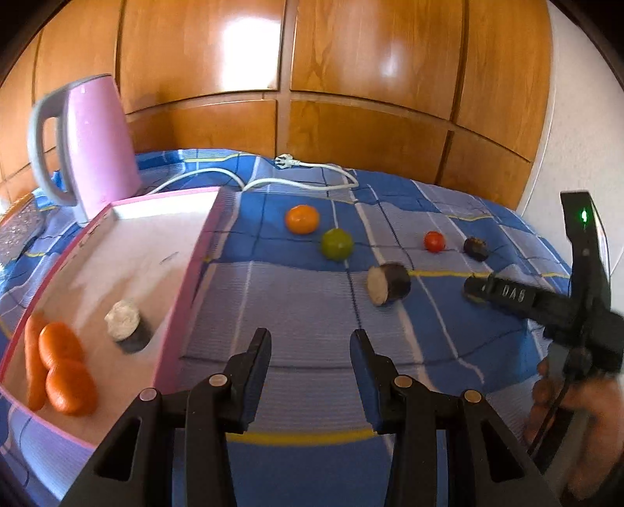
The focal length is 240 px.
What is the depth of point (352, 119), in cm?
41.5
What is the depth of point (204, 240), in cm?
21.2
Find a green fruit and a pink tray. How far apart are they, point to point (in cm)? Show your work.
Green fruit: pixel (336, 241), depth ≈ 23.2 cm
Pink tray: pixel (141, 250), depth ≈ 21.9 cm
Difference in the image plane ≈ 21.4 cm
Depth difference = 23.2 - 21.9 = 1.3 cm
Total distance = √(difference in the image plane² + depth difference²) = √(21.4² + 1.3²) = 21.4 cm
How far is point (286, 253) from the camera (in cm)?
24.4
